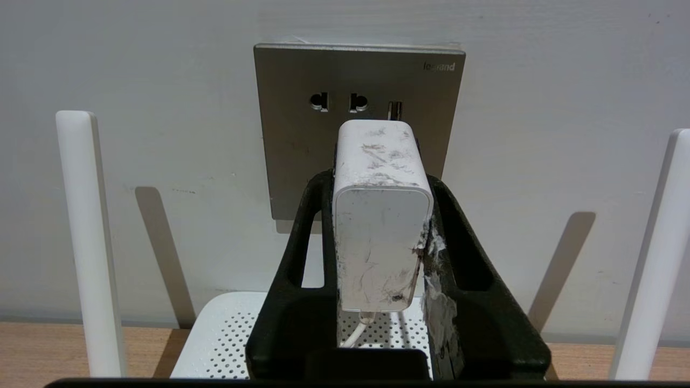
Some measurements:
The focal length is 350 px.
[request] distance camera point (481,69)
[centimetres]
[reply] 16.2 centimetres.
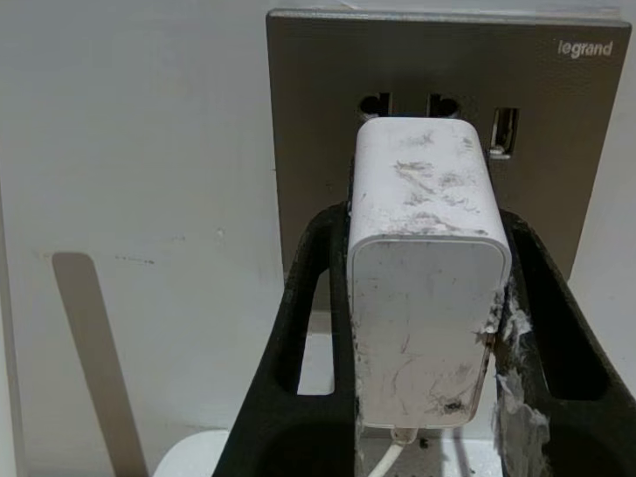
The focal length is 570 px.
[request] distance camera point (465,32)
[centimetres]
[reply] 14.0 centimetres.
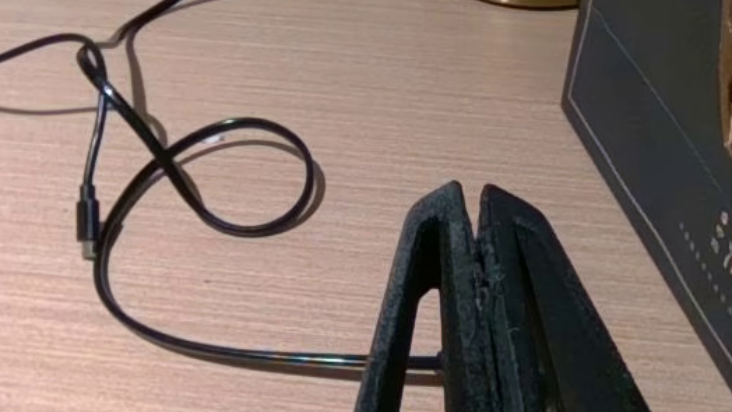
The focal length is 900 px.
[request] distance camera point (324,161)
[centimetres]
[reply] 39.4 centimetres.
